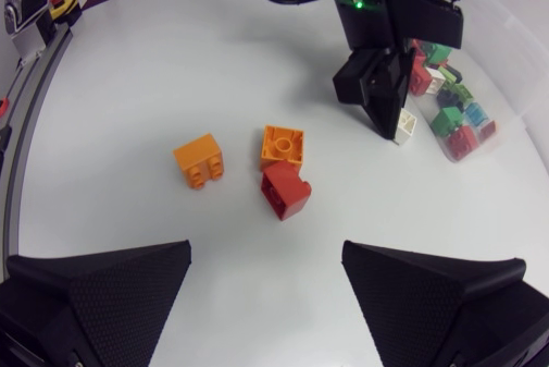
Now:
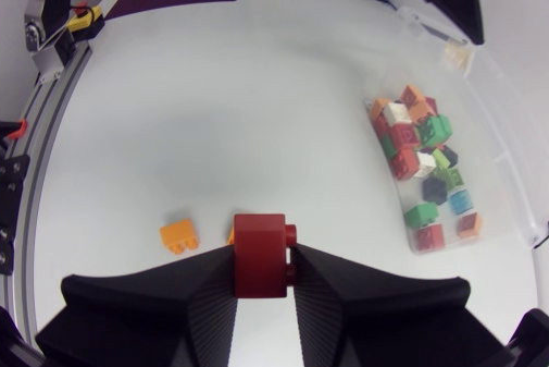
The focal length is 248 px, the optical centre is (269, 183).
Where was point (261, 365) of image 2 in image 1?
[331, 315]
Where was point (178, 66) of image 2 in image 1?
[167, 26]
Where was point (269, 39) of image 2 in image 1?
out of view
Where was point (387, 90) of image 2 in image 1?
hidden
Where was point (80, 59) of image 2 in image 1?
[62, 40]
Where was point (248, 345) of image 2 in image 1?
[309, 291]
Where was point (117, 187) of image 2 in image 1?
[113, 136]
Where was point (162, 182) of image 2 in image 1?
[167, 119]
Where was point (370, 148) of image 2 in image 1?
hidden
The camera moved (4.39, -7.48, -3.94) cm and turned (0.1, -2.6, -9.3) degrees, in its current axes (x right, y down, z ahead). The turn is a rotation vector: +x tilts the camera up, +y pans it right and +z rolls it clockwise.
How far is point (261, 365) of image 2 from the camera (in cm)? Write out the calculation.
Match in image 1: (331, 315)
Lens distortion: too large to triangulate
Depth ≈ 19.4 cm
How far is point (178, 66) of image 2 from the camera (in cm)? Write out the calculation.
Match in image 1: (167, 26)
Lens distortion: too large to triangulate
Depth ≈ 35.1 cm
